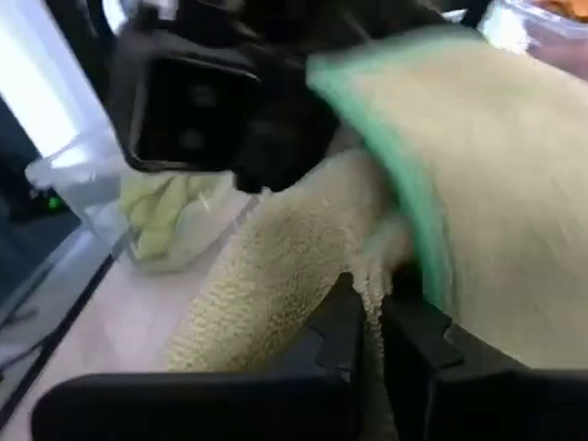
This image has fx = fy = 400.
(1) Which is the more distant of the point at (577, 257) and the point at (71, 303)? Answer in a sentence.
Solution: The point at (71, 303) is further.
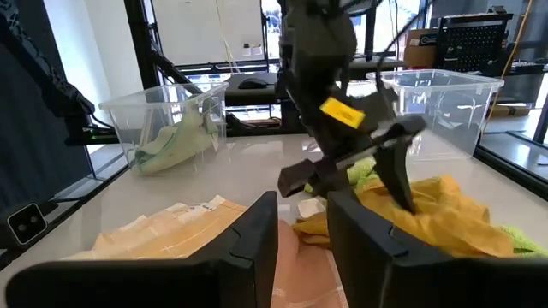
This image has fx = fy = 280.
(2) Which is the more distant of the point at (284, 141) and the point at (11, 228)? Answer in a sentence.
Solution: The point at (284, 141) is further.
